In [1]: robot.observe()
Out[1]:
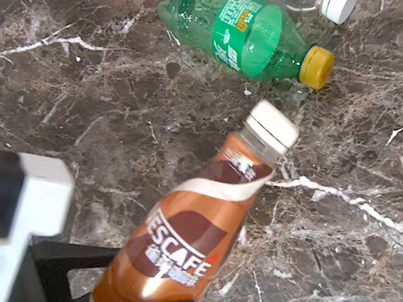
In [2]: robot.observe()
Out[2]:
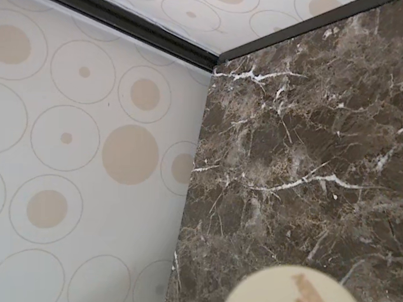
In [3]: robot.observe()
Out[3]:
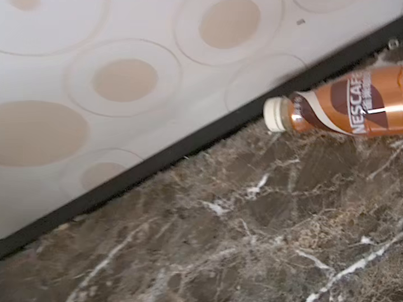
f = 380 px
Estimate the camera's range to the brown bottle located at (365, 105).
I'd say 0.299 metres.
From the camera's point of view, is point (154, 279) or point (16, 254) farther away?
My answer is point (16, 254).
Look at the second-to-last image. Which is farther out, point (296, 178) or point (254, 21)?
Point (254, 21) is further away.
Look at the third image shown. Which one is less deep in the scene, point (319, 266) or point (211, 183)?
Point (319, 266), I think.
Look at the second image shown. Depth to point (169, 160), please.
Around 0.782 metres.
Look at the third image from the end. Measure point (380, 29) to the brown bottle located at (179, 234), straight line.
My estimate is 0.230 metres.
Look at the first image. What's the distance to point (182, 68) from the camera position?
Roughly 0.385 metres.
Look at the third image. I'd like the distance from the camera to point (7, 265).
Around 0.496 metres.
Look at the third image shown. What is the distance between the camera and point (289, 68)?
Somewhere near 0.414 metres.
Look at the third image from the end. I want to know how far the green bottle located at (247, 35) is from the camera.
About 0.290 metres.
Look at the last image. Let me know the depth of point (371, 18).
That's 0.379 metres.
